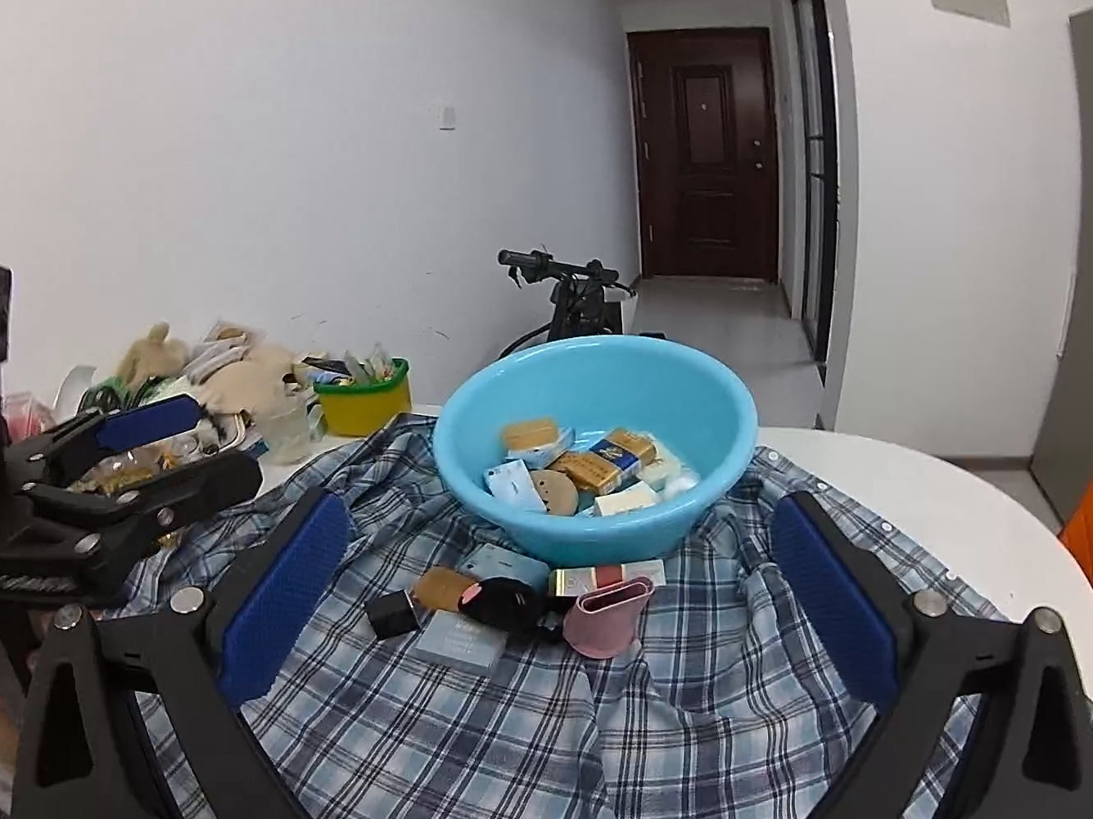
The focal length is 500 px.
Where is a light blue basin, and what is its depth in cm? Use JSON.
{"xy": [599, 365], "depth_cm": 55.5}
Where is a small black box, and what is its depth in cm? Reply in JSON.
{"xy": [392, 614], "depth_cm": 32.7}
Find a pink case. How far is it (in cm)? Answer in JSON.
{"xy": [607, 618], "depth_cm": 29.8}
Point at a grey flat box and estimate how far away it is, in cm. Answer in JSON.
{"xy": [460, 643], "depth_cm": 31.1}
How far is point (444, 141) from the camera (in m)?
1.35
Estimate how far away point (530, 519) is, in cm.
32.6
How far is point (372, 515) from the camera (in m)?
0.45
